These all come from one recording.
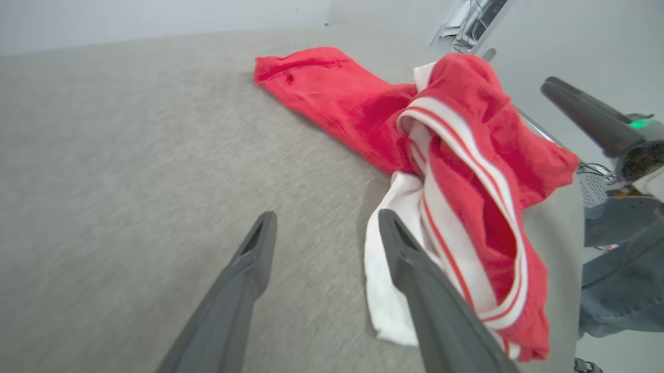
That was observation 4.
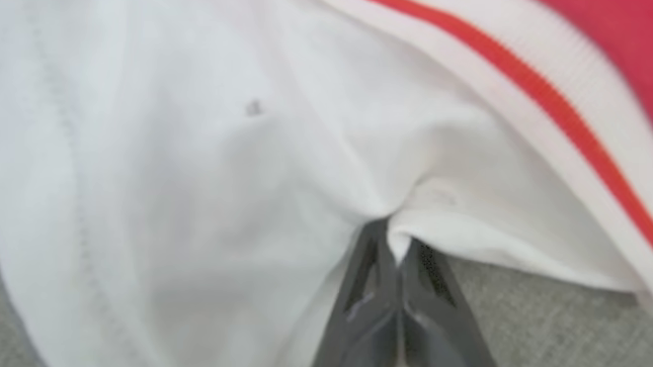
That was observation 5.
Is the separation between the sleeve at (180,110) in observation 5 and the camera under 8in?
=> yes
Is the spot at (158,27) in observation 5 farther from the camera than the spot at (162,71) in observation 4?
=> no
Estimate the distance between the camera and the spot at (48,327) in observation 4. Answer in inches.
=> 4.1in
